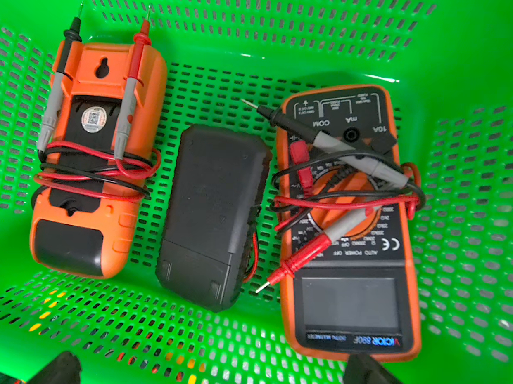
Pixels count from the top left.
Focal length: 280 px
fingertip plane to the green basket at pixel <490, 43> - 12.1 centimetres
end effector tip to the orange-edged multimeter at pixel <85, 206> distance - 14.8 centimetres
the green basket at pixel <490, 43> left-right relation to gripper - right
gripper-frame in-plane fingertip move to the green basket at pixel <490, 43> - 15.5 centimetres to the right, 9.5 centimetres up
